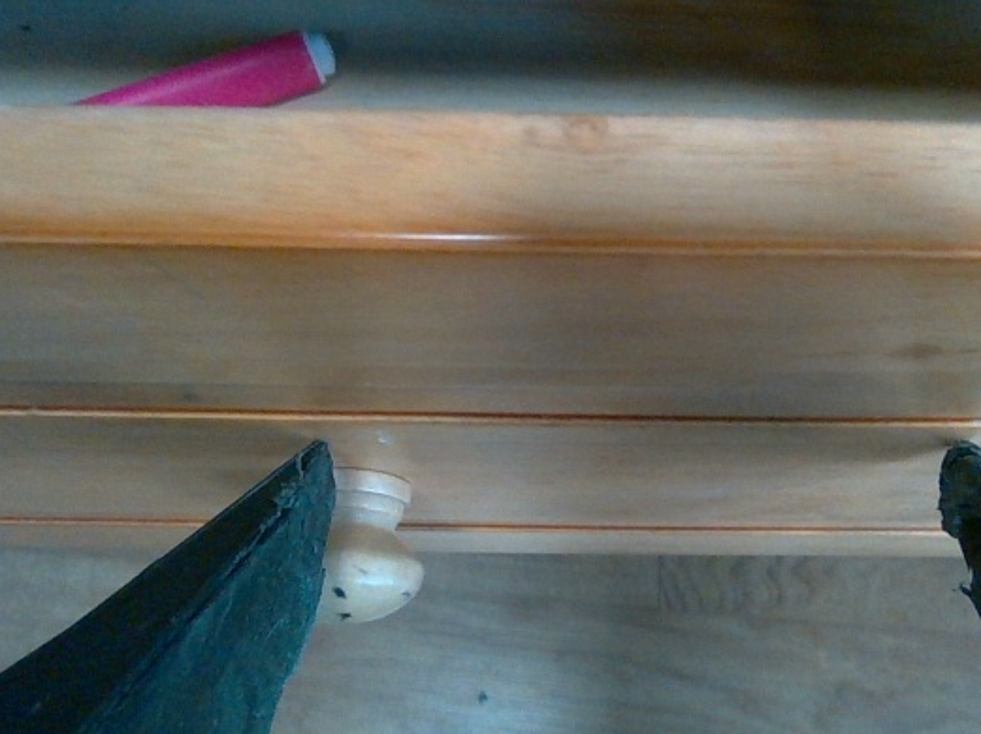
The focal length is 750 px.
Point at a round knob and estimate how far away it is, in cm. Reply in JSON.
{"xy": [366, 548], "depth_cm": 10.2}
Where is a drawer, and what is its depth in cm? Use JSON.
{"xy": [565, 302], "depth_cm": 6.7}
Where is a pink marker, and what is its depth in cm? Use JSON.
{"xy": [217, 74], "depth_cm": 19.5}
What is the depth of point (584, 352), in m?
0.073
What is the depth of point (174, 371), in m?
0.083
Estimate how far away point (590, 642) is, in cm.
40.7
